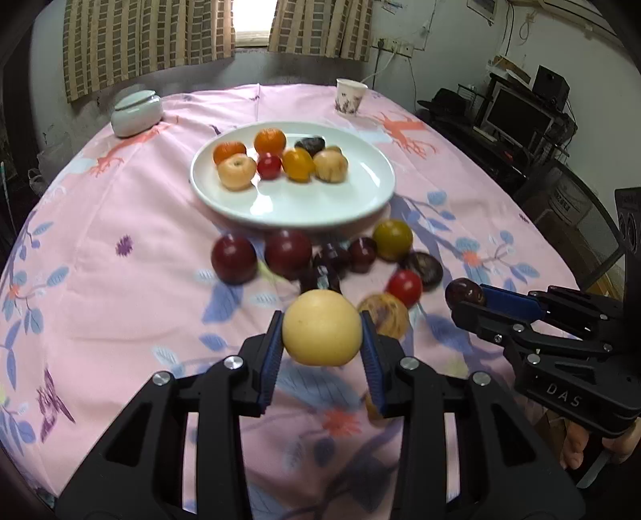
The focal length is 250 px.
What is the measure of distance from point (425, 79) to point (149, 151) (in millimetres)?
1470

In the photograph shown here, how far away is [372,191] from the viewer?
0.975 ft

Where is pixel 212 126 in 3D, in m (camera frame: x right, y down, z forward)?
(-0.204, -0.241, 0.390)

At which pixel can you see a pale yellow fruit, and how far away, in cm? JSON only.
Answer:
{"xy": [322, 327], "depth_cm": 10.0}

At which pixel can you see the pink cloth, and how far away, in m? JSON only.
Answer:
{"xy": [132, 304], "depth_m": 0.169}

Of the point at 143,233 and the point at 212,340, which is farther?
the point at 143,233

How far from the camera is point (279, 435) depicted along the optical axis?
0.406 ft

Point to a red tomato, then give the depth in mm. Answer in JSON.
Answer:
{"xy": [404, 287], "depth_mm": 191}

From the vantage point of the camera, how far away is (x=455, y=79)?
1.074 meters

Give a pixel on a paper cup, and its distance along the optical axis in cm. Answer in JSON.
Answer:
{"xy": [350, 96], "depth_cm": 46.6}

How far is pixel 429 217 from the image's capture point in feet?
0.972

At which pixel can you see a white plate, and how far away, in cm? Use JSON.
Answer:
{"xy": [304, 208], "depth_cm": 26.9}

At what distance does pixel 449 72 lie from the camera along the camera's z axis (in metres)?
1.043

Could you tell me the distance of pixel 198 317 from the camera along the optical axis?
17.4 centimetres

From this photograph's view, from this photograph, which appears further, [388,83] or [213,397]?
[388,83]

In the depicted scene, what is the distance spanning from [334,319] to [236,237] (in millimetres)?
126

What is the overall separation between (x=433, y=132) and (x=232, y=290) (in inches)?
22.55

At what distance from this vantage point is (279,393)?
14.7 centimetres

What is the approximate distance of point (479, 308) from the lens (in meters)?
0.125

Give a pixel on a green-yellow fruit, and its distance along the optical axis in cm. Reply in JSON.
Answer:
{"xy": [392, 239], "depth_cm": 22.0}

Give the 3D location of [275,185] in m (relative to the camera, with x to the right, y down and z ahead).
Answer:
(-0.056, -0.083, 0.290)

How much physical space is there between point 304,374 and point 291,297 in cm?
6.5

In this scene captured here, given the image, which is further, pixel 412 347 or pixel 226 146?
pixel 226 146
